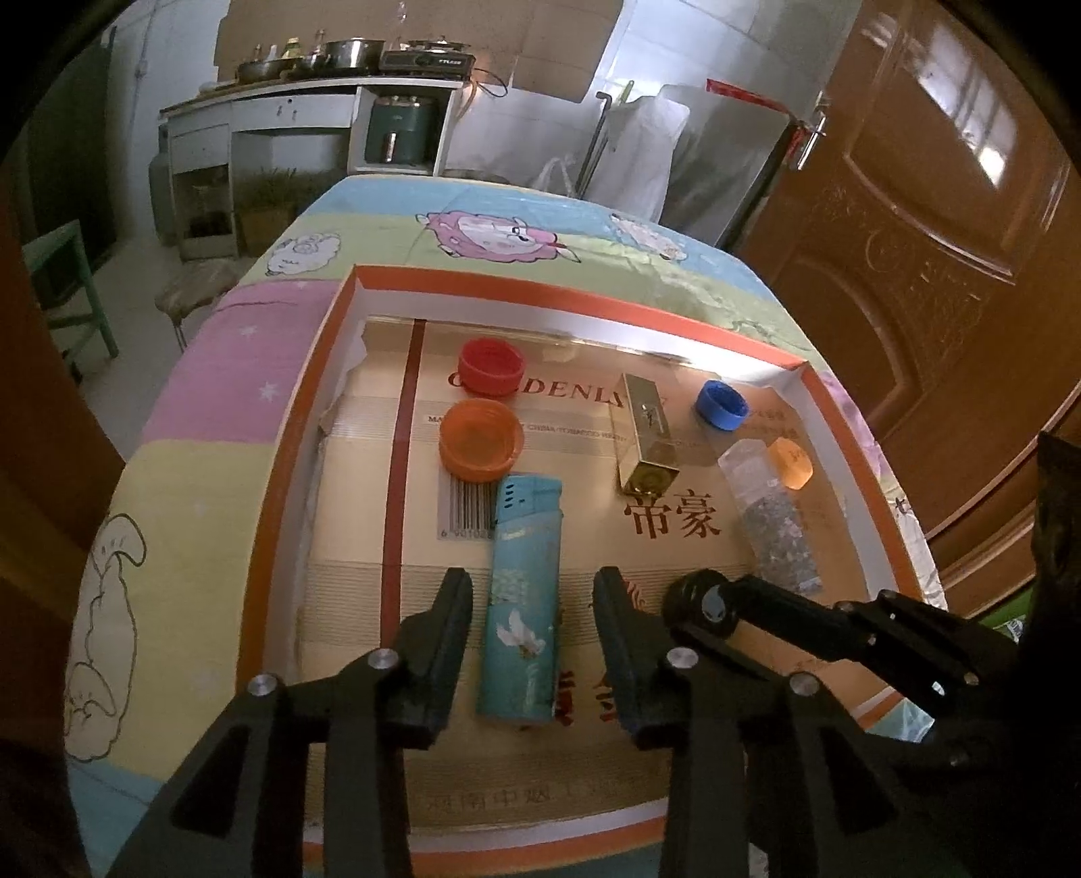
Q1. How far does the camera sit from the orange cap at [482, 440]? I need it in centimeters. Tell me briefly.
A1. The camera is separated from the orange cap at [482, 440] by 14.6 cm.

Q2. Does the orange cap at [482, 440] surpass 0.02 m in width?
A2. yes

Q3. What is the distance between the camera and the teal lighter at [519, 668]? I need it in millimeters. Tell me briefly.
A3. The range from the camera to the teal lighter at [519, 668] is 108 mm.

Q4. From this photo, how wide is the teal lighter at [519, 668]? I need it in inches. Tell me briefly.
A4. The estimated width of the teal lighter at [519, 668] is 0.8 in.

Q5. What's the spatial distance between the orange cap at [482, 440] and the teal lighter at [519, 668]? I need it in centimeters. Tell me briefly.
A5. Straight-line distance, the orange cap at [482, 440] to the teal lighter at [519, 668]: 7.8 cm.

